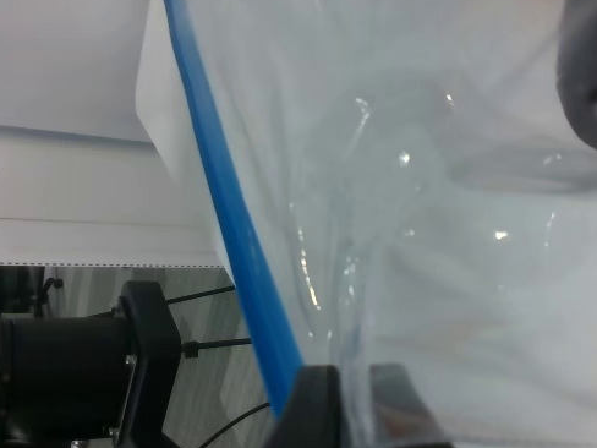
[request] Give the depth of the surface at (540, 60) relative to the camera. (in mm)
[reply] 305 mm.
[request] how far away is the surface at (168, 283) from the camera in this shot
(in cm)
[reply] 233.5 cm.
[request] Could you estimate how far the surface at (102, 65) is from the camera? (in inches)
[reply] 34.2 in.
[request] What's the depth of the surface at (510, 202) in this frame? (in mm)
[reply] 310 mm.
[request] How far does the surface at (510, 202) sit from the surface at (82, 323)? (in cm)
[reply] 37.4 cm.
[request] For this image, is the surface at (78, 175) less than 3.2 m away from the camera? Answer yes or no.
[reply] Yes.
